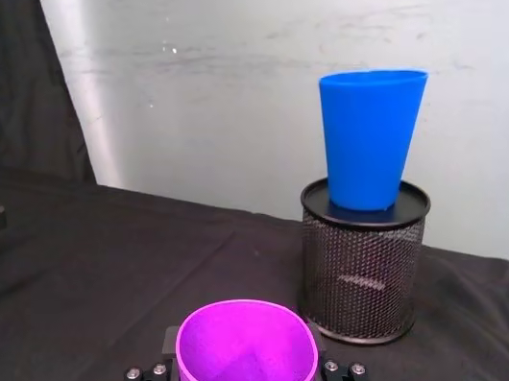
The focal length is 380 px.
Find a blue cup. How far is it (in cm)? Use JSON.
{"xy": [370, 107], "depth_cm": 21.4}
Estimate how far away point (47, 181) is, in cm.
65.5
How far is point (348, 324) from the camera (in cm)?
26.9
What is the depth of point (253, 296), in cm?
33.3
